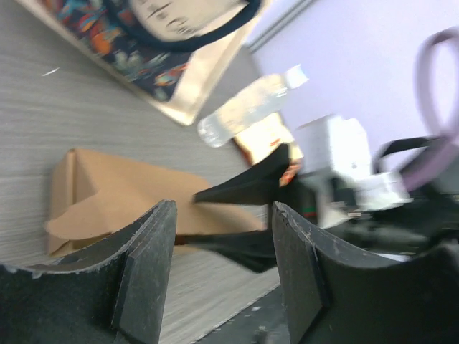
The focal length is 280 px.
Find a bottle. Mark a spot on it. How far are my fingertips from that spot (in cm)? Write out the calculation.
Where the fingertips would meet: pixel (223, 208), depth ≈ 14.9 cm
Bottle: pixel (263, 97), depth ≈ 46.3 cm
Ahead = object depth - fingertip depth = 46.3 - 14.9 = 31.4 cm
Right of the fingertips ≈ 5.8 cm
Down from the fingertips ≈ -14.4 cm
Distance = sqrt(ahead^2 + right^2 + down^2) = sqrt(31.4^2 + 5.8^2 + (-14.4)^2) = 35.0 cm
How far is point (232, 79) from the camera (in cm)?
73.5
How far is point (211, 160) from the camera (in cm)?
51.9
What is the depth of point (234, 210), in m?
0.35
